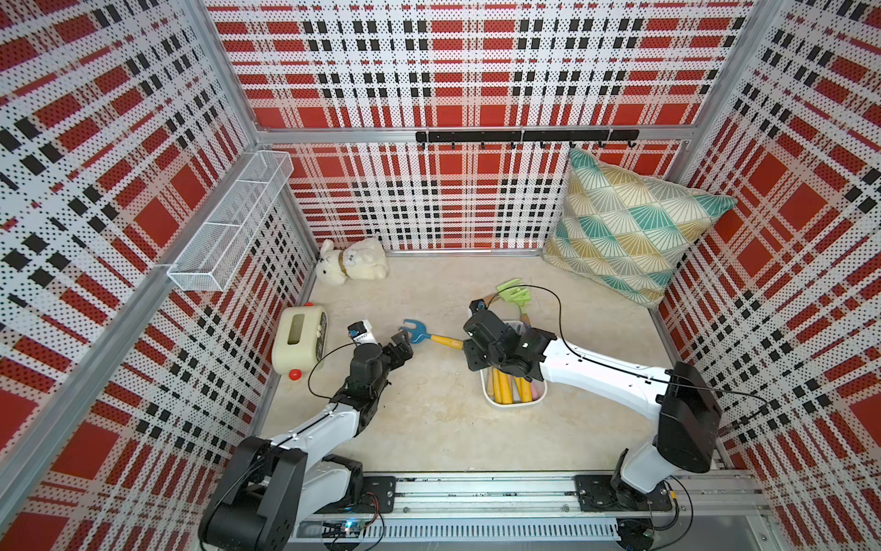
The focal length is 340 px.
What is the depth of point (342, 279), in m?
1.104
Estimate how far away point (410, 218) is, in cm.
118.9
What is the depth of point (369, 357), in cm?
67.4
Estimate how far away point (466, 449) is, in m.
0.811
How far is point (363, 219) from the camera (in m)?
1.179
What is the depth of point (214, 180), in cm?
78.4
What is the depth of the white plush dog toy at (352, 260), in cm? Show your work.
Opposite edges: (316, 262), (388, 259)
Physical size ≈ 23.2 cm
Size in the image = √((388 - 316)² + (262 - 259)²) = 72 px
Distance from the camera = focal length · physical size / size in the image = 340 · 23.2 / 72 = 109.6 cm
